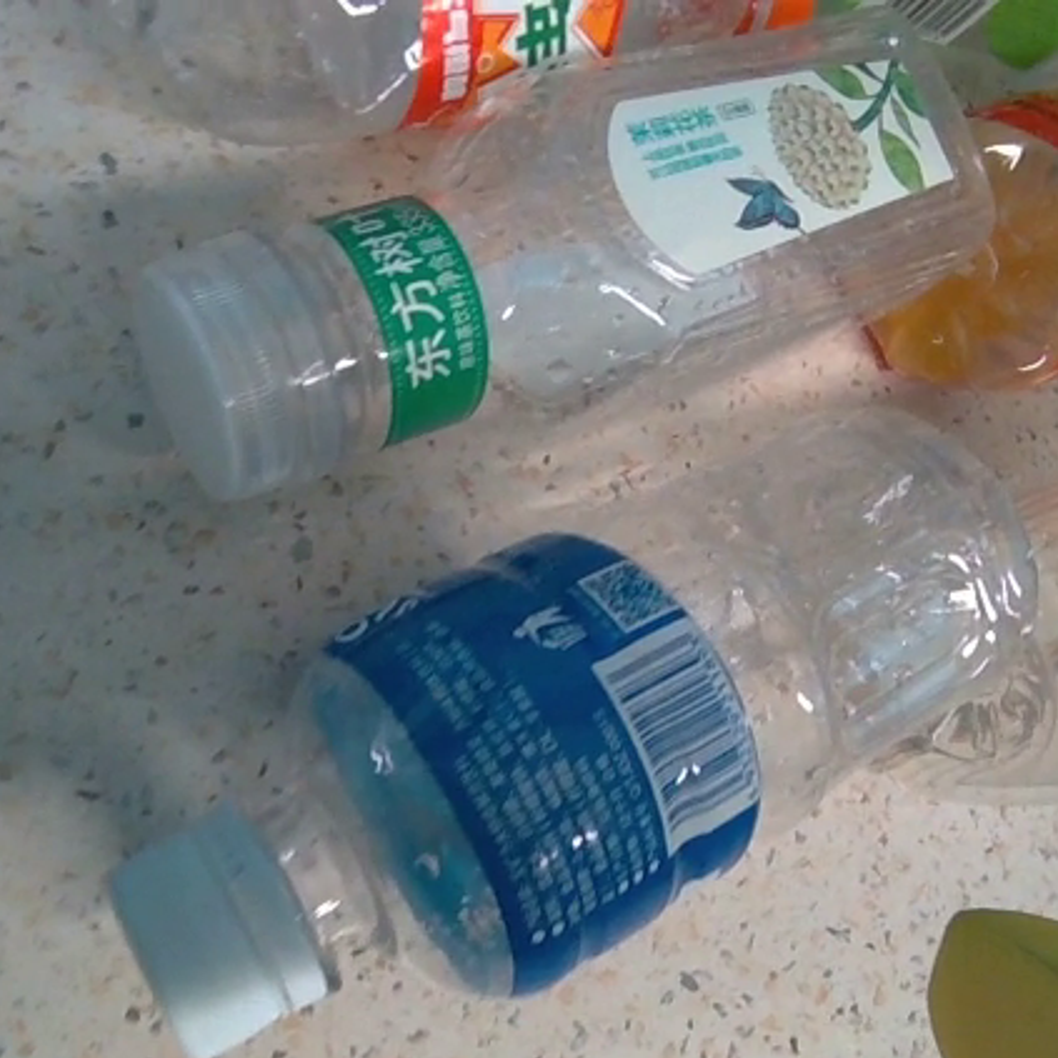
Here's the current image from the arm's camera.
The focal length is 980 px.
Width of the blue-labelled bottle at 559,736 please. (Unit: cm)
5.6 centimeters
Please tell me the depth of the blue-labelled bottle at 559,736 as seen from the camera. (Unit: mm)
It's about 128 millimeters away.
